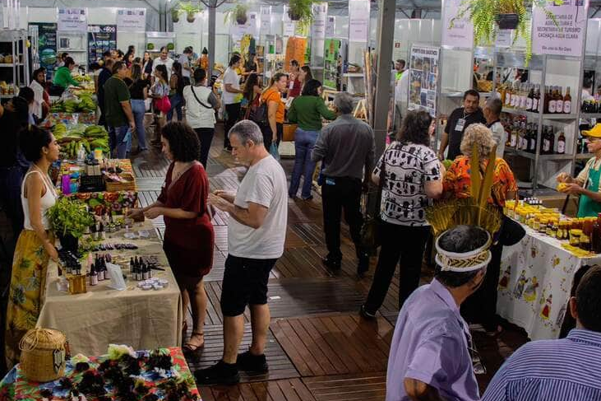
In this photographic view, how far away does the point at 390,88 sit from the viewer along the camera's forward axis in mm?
8650

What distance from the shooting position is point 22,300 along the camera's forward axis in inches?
177

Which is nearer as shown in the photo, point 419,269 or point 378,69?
point 419,269

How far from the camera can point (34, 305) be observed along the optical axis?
449cm

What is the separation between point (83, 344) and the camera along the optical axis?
3962 mm

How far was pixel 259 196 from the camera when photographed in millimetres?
4210

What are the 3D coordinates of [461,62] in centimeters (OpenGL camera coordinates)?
(191, 164, -919)

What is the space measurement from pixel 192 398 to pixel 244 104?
10.8 metres

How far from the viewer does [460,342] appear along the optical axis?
2474 millimetres

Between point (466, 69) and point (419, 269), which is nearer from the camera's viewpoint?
point (419, 269)

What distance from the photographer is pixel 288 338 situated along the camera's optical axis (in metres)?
5.43

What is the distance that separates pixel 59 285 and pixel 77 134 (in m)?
4.45

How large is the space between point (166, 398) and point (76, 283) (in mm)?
1258

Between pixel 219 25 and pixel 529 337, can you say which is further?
pixel 219 25

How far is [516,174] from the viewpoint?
860 centimetres

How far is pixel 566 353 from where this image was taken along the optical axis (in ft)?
7.05

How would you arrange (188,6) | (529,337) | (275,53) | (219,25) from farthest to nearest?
(219,25)
(188,6)
(275,53)
(529,337)

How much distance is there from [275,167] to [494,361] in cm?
214

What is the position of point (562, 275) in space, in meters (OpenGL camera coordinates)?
(1.75, -0.50, -5.18)

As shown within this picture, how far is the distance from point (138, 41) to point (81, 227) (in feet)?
66.0

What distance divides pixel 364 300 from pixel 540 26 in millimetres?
3371

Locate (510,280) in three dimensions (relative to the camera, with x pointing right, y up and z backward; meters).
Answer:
(1.57, -0.60, -5.80)

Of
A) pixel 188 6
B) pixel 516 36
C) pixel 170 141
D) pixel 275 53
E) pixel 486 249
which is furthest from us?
pixel 188 6
